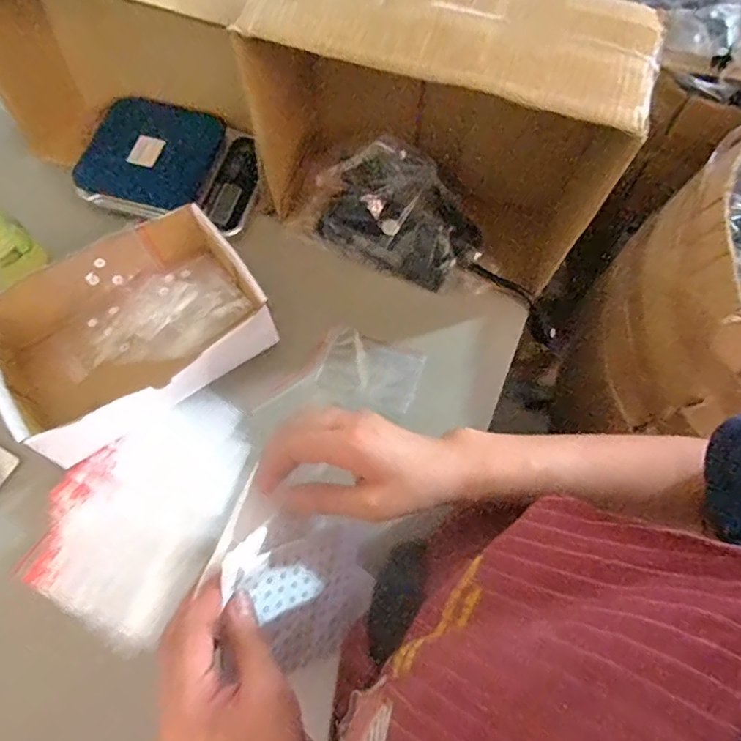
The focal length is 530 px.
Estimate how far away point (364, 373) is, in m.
0.54
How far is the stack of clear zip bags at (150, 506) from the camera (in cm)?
47.7
